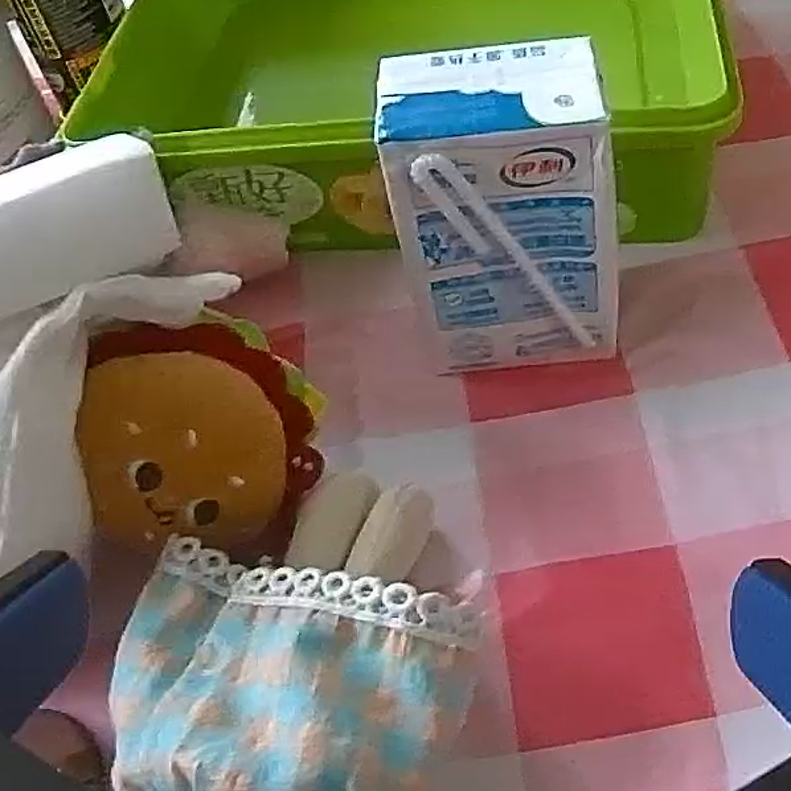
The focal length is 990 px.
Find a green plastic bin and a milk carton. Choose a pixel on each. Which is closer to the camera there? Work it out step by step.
Green plastic bin: at (244, 60), depth: about 47.7 cm
Milk carton: at (508, 124), depth: about 25.6 cm
Depths: 25.6 < 47.7
Answer: milk carton
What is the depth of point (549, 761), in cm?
24.8
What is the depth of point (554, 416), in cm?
31.7
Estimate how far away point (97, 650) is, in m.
0.290
